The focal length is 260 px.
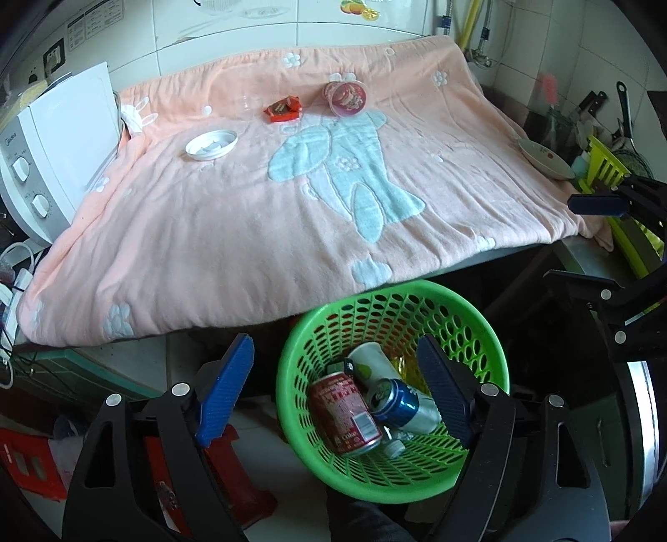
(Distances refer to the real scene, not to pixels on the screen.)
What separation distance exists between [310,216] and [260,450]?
0.847 metres

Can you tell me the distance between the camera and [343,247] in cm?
25.1

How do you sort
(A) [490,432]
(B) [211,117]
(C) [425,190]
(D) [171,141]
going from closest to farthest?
1. (A) [490,432]
2. (C) [425,190]
3. (D) [171,141]
4. (B) [211,117]

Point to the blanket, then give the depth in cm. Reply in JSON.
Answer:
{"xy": [233, 233], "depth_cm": 25.9}

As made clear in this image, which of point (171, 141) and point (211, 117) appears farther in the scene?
point (211, 117)

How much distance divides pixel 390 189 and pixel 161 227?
298mm

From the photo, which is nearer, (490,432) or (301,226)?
(490,432)

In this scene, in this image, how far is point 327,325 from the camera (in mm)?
316

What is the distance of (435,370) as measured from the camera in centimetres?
8.8

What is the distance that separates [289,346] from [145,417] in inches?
8.28

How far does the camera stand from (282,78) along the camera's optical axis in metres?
0.443

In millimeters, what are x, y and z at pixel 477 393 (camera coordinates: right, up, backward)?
(46, -40, -67)

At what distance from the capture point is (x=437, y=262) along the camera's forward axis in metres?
0.242

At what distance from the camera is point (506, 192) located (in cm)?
35.6

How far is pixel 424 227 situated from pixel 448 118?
0.452 m

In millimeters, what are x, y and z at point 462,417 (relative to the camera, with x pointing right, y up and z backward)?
(39, -46, -63)

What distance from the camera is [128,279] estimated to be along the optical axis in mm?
209

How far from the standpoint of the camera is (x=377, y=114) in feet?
1.674
